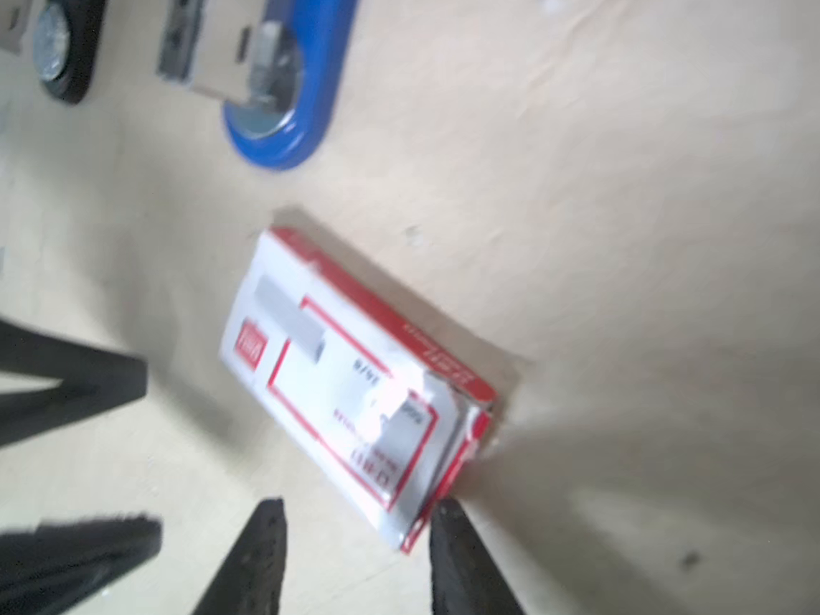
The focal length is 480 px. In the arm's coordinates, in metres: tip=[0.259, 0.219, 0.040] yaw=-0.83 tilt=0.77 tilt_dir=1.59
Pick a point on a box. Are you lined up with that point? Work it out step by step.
Box: pixel (349, 384)
Where the gripper would land if lowered straight down: (392, 505)
Offset right in the image ~ -0.012 m
Offset up in the image ~ 0.023 m
Image right, in the arm's axes = (cos(yaw), sin(yaw)) = (cos(-0.83), sin(-0.83)) = (0.675, -0.738)
Image up, in the arm's axes = (-sin(yaw), cos(yaw)) = (0.738, 0.675)
Move = offset right * image right + offset up * image up = -0.012 * (0.675, -0.738) + 0.023 * (0.738, 0.675) = (0.009, 0.024) m
Target = tip + move = (0.259, 0.219) + (0.009, 0.024) = (0.268, 0.243) m
Length of the move = sqrt(0.009**2 + 0.024**2) = 0.026 m
Lined up (within 0.02 m)? 0.026 >= 0.02, so no
